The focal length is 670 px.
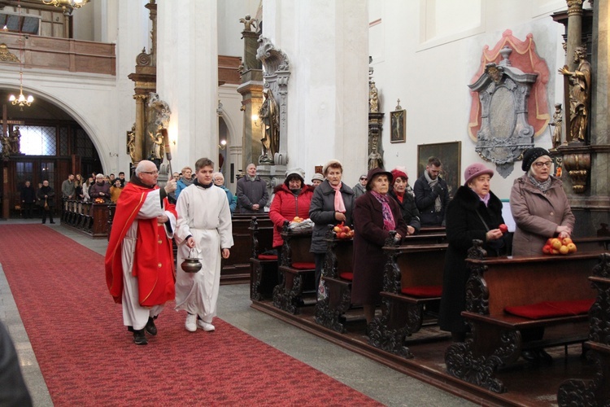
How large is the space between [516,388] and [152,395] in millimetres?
2447

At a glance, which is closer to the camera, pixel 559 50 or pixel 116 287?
pixel 116 287

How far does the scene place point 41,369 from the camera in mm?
5125

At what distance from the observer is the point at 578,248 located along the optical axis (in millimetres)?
5699

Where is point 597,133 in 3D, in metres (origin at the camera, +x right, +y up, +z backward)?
(3.67, 0.87, -8.42)

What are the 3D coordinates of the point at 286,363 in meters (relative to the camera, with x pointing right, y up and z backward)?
(-0.15, -1.27, -5.34)

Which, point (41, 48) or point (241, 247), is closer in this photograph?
point (241, 247)

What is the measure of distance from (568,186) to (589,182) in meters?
0.27

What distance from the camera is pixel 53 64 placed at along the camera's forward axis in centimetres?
2352

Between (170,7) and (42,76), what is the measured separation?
426 inches

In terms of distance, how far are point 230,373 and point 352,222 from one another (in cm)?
234

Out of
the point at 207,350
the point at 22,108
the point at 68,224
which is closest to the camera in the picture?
the point at 207,350

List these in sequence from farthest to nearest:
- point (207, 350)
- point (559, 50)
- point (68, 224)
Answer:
point (68, 224), point (559, 50), point (207, 350)

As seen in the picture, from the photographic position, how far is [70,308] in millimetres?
7691

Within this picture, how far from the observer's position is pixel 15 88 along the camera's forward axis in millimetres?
22906

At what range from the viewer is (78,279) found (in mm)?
9914

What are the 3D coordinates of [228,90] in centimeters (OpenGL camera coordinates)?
(-278, 408, -2430)

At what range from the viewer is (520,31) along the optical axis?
14.4m

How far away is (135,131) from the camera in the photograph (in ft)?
67.6

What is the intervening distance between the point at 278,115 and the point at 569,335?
5.94m

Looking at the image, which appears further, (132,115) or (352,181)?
(132,115)

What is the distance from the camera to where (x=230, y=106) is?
79.6 ft

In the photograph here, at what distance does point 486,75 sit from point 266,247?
883 cm
